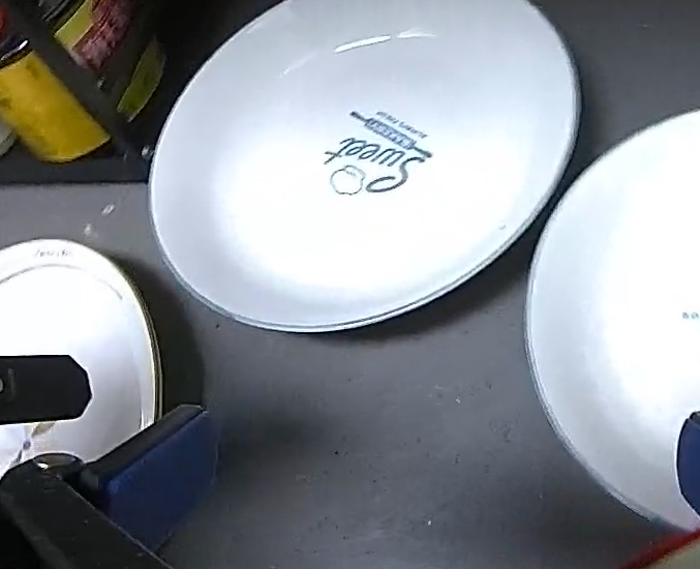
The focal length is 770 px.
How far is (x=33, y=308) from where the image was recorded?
38.1cm

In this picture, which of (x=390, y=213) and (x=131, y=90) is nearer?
(x=390, y=213)

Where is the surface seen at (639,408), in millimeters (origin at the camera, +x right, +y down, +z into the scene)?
(104, 46, 264)

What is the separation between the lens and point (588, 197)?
28.4 centimetres

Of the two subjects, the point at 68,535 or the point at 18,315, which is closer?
the point at 68,535

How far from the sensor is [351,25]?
1.258 feet

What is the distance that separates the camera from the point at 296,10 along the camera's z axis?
38.6cm

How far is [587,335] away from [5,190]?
37.2 cm

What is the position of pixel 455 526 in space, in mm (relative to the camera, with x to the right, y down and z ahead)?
(38, 91, 277)

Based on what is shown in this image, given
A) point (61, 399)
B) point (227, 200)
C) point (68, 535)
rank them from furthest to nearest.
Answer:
point (227, 200), point (61, 399), point (68, 535)

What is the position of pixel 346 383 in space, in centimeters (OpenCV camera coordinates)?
(-0.2, 4.1, 32.0)

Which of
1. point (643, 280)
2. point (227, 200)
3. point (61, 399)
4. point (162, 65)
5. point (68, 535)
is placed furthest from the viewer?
point (162, 65)

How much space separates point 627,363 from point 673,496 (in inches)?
2.26

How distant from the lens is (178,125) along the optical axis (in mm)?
374

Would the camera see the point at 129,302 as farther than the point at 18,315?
No

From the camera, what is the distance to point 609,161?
0.285m

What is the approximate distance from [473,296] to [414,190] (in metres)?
0.059

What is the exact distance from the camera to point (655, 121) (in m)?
0.324

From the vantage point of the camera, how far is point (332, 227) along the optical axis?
1.152 feet

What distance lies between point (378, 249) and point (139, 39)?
171mm

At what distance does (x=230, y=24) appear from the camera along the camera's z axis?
17.92 inches

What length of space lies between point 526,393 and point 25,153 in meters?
0.341

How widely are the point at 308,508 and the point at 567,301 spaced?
0.131 meters
